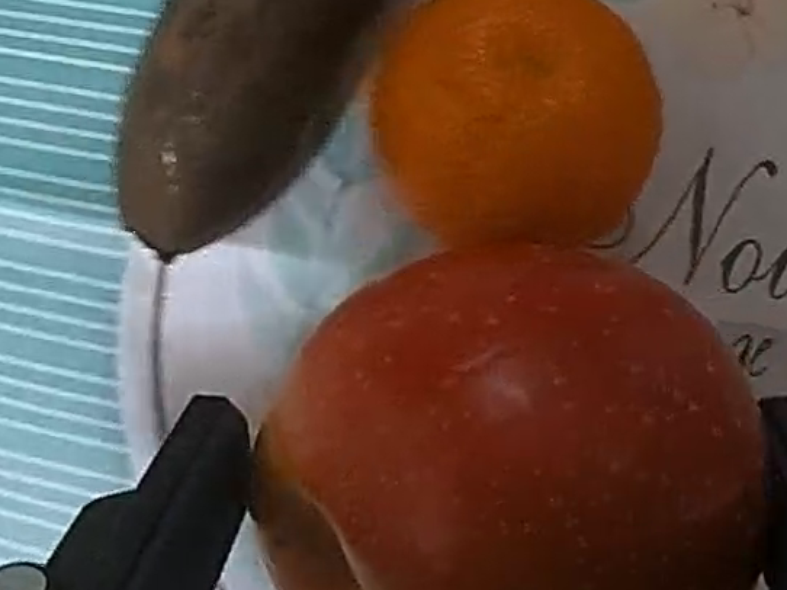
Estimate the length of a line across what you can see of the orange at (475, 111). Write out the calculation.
Actual span ≈ 4.5 cm
Opposite edges: (370, 111), (661, 111)
Span in pixels = 661 − 370 = 291 px
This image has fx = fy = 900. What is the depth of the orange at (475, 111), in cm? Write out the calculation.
Depth = focal length × actual span ÷ span in pixels = 900 × 4.5 ÷ 291 = 13.9 cm
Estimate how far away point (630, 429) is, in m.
0.09
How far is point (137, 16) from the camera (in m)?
0.16
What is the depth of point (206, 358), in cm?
14.8
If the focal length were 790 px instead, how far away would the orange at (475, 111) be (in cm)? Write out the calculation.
Depth = focal length × actual span ÷ span in pixels = 790 × 4.5 ÷ 291 = 12.2 cm
